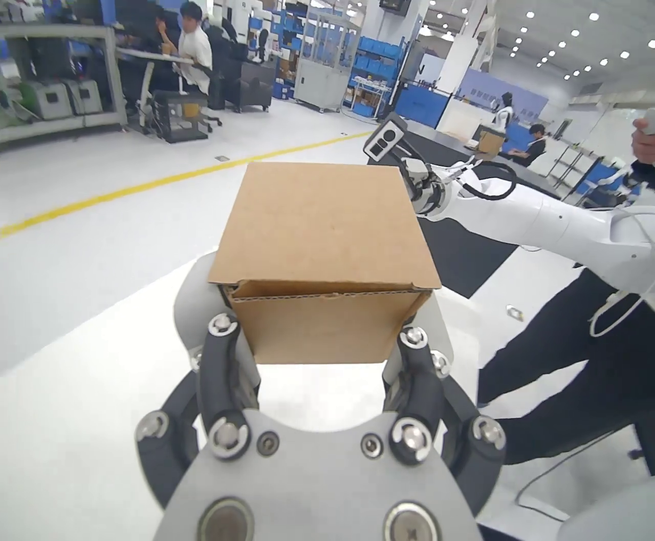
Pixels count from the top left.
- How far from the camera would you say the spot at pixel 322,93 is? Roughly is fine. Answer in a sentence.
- In this image, the depth of the spot at pixel 322,93 is roughly 17 feet.
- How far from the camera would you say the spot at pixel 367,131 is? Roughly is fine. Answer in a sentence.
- In this image, the depth of the spot at pixel 367,131 is roughly 17 feet.
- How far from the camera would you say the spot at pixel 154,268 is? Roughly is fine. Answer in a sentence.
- In this image, the depth of the spot at pixel 154,268 is roughly 4 feet.
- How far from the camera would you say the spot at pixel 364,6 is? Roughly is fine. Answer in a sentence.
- In this image, the depth of the spot at pixel 364,6 is roughly 16 feet.
